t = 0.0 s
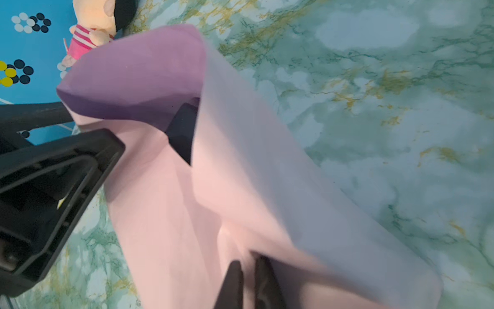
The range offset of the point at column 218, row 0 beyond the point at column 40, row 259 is 8.5in.
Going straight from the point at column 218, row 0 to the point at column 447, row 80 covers 11.2in.
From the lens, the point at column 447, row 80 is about 7.5in away.
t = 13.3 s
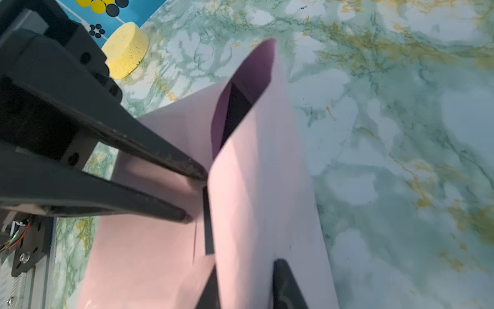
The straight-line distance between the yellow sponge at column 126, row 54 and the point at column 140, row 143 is 16.7in.
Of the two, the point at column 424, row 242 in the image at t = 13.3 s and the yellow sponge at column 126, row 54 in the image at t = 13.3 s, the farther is the yellow sponge at column 126, row 54 in the image at t = 13.3 s.
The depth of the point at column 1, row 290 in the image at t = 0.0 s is 5.4in.
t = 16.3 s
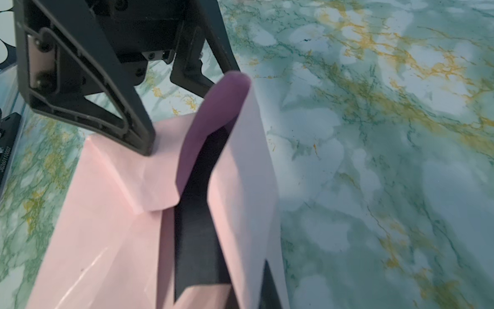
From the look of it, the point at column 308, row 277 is 8.5in from the camera.
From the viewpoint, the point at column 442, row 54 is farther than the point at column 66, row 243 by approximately 5.8in.
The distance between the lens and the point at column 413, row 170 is 8.8in.
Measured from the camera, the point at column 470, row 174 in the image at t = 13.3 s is 7.4in away.
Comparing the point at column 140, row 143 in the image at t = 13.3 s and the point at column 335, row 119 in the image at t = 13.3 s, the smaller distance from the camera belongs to the point at column 140, row 143 in the image at t = 13.3 s.
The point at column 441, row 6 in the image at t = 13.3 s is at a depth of 9.2in.
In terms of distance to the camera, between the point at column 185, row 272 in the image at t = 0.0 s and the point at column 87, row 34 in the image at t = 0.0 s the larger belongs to the point at column 87, row 34 in the image at t = 0.0 s.
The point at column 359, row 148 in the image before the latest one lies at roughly 9.0in from the camera.
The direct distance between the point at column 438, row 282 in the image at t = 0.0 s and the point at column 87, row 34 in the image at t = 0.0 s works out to 22.1in.
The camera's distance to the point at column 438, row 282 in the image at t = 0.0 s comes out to 7.0in.
